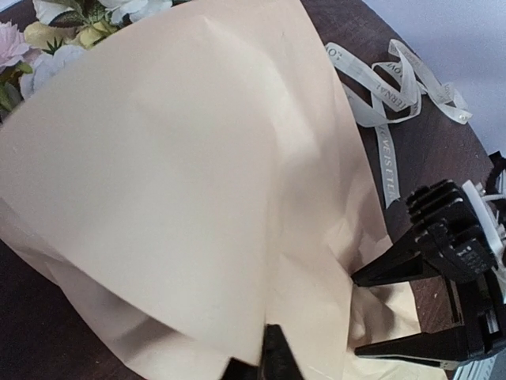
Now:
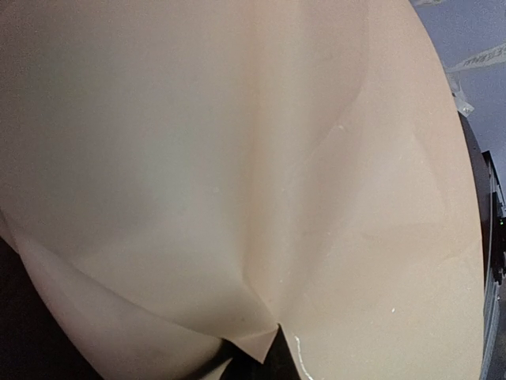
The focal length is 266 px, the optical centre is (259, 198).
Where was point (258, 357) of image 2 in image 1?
on the gripper
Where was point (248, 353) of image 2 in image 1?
on the gripper
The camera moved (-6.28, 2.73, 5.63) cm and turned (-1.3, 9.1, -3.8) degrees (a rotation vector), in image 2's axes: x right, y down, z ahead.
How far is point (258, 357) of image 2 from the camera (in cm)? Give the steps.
In image 1: it moves with the camera, so can't triangulate
Estimated depth: about 7.0 cm
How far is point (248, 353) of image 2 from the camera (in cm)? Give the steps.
In image 1: it moves with the camera, so can't triangulate
Estimated depth: about 7.0 cm
